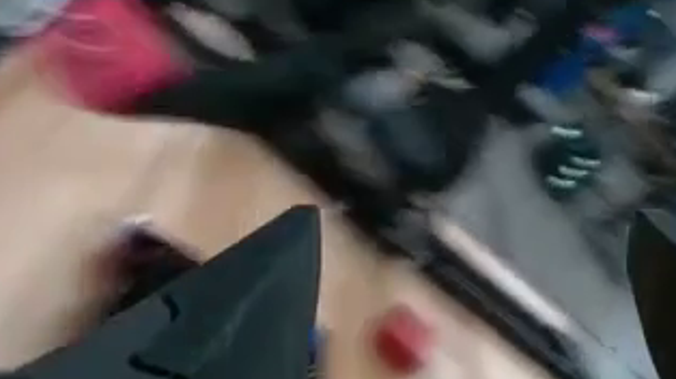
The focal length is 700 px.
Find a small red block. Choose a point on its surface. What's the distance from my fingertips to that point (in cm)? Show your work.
Where the fingertips would meet: at (478, 237), depth ≈ 10.9 cm
Small red block: at (403, 332), depth ≈ 61.3 cm
Forward = object depth − fingertip depth = 61.3 − 10.9 = 50.4 cm
Right of the fingertips ≈ -1.7 cm
Down from the fingertips ≈ 16.9 cm
Total distance = √(forward² + right² + down²) = √(50.4² + (-1.7)² + 16.9²) = 53.2 cm
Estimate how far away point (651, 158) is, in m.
5.502
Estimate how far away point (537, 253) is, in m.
4.355
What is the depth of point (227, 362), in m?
0.068
